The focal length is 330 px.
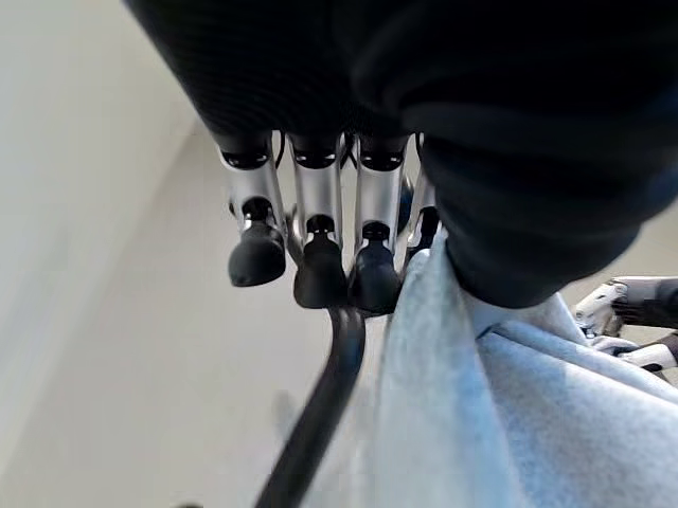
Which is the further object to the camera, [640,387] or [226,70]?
[640,387]

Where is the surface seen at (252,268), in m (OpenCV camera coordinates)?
(-0.033, -0.002, 0.116)

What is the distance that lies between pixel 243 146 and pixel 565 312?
0.131 metres

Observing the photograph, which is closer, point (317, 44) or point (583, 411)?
point (317, 44)

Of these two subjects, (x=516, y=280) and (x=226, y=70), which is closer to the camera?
(x=226, y=70)

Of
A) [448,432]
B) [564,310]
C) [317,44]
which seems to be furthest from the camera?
[564,310]

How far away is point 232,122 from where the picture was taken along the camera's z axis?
0.276 ft

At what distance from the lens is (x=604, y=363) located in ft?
0.391

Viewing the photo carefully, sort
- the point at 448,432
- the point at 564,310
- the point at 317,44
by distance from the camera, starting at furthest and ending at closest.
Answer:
the point at 564,310 > the point at 448,432 > the point at 317,44

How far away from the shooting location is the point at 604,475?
0.317 feet

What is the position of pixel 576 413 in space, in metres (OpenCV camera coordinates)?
(0.074, 0.045, 0.107)

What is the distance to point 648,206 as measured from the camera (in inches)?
2.52

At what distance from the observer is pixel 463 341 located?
0.105 meters

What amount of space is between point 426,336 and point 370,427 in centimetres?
3.5

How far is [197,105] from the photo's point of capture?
0.268 feet

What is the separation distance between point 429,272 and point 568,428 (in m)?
0.065

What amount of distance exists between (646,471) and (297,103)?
0.138 meters

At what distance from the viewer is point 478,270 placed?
98 mm

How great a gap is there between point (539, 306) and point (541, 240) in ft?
0.193

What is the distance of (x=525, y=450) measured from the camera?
0.104 m

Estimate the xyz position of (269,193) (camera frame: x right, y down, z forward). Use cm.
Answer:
(-2.8, -2.9, 12.2)

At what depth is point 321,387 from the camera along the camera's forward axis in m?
0.120
